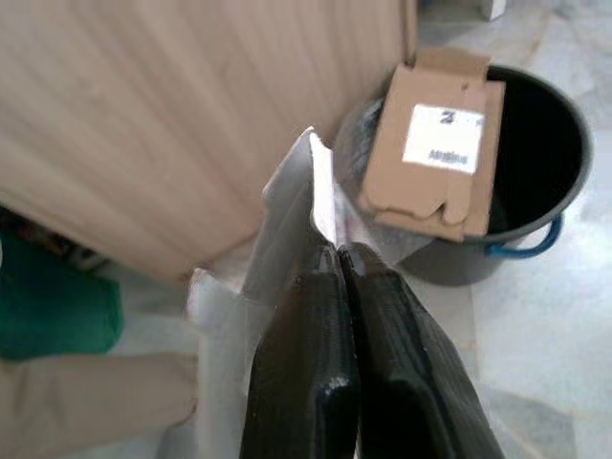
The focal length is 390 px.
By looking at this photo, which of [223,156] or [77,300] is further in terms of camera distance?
[77,300]

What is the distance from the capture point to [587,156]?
51.8 centimetres

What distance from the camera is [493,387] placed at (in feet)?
2.126

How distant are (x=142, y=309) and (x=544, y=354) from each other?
0.818 meters

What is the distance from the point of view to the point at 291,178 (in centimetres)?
12.5

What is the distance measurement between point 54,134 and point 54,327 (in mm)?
530

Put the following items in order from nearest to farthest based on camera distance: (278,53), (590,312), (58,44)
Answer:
(58,44) → (278,53) → (590,312)

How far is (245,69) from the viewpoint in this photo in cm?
46.1

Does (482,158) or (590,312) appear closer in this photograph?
(482,158)

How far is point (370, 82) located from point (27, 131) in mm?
438

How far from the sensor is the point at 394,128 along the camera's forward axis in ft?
1.837

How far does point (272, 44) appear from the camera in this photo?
1.479ft

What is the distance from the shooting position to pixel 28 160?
428 millimetres

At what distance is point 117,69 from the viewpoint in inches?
15.64

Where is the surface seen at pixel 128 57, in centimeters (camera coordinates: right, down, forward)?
(-18.0, -17.4, 39.4)

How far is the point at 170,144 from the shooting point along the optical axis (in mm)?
496

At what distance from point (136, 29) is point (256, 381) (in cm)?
41.1

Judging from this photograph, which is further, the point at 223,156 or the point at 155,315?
the point at 155,315

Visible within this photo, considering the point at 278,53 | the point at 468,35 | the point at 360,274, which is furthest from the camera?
the point at 468,35

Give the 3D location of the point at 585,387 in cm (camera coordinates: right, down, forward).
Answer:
(45.0, 25.6, 62.0)

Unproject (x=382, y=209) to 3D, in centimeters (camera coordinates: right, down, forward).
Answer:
(10.0, -2.4, 50.3)

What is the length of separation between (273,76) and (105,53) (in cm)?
18.9

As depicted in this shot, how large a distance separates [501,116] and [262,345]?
2.171ft
